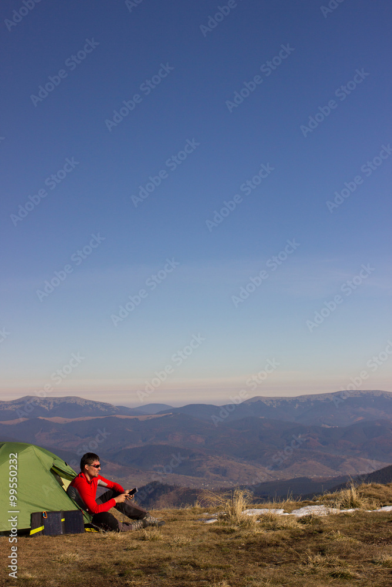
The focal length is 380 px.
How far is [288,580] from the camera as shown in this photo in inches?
209

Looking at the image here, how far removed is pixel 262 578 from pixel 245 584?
348 millimetres

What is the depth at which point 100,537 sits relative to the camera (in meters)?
8.29

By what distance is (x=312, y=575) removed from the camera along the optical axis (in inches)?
215

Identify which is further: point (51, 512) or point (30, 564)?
point (51, 512)

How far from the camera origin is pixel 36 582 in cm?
552

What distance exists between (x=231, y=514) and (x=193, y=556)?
345 cm

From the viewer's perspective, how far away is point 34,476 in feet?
33.2

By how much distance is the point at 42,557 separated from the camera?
22.7ft

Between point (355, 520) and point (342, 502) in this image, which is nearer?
point (355, 520)

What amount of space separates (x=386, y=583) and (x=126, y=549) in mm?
4558

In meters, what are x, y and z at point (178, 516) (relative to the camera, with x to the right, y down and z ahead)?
(-0.51, 6.43, 11.06)

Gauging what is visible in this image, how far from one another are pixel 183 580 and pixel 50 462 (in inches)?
278

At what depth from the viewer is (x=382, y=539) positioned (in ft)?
23.8

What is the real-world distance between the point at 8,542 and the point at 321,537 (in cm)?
632

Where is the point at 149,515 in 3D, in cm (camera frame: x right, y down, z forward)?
(-117, 561, 970)

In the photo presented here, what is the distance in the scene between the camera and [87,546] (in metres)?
7.61

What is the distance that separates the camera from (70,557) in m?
6.68

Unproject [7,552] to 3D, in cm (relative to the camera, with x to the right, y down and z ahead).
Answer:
(-348, 479, 711)

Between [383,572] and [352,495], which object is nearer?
[383,572]

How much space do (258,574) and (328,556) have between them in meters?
1.40

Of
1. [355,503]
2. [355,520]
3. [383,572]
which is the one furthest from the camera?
[355,503]

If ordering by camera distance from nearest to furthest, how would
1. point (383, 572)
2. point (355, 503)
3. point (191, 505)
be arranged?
point (383, 572), point (355, 503), point (191, 505)
